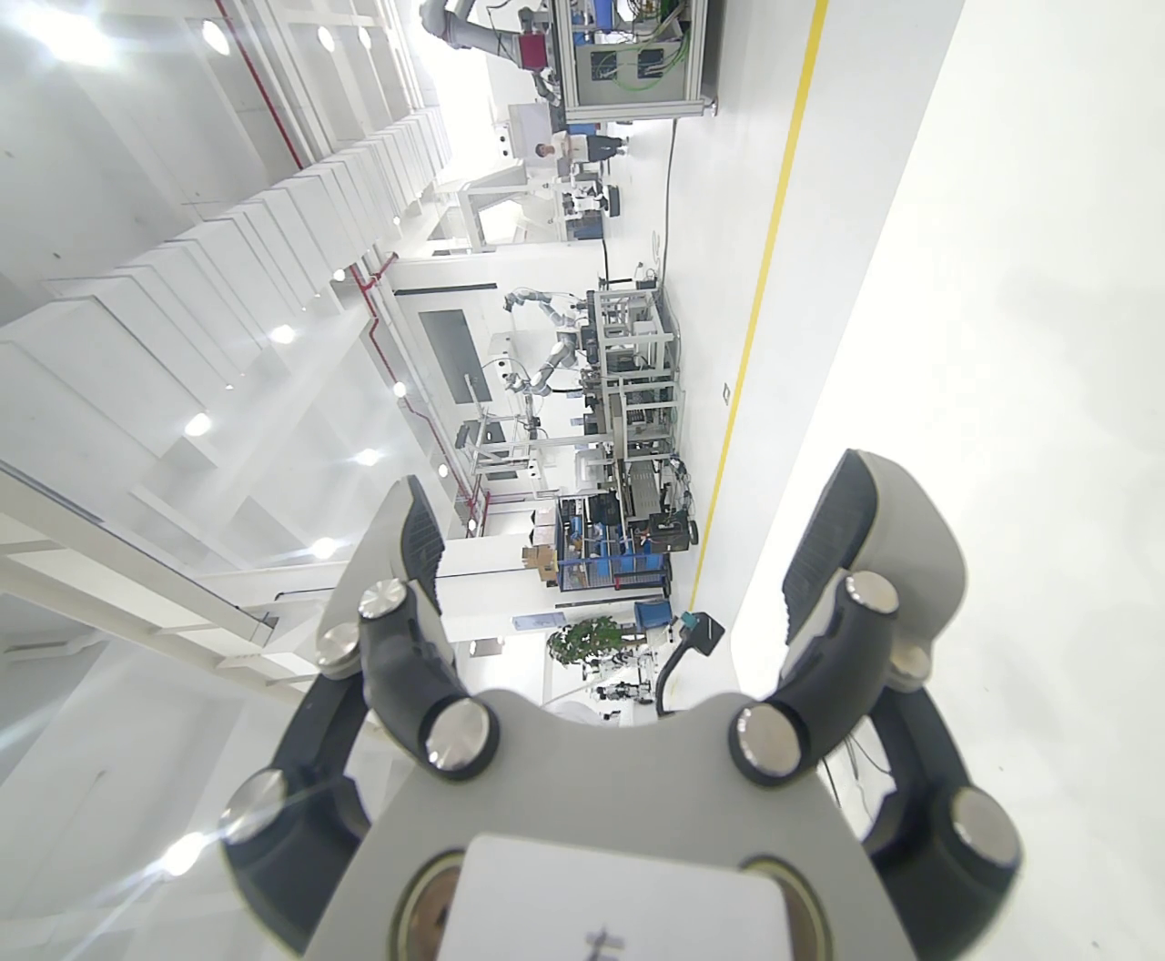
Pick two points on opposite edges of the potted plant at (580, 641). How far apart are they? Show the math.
Real size ≈ 110.9 cm
Edges: (549, 652), (621, 628)
Size in pixels = √((621 − 549)² + (652 − 628)²) = 76 px
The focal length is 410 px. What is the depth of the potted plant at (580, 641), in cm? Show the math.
Depth = focal length × real size / size in pixels = 410 × 110.9 / 76 = 598.3 cm
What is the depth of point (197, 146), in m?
3.75
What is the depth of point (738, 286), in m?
2.42
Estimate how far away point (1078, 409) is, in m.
0.19
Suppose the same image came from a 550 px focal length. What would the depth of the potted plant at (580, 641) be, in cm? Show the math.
Depth = focal length × real size / size in pixels = 550 × 110.9 / 76 = 802.6 cm
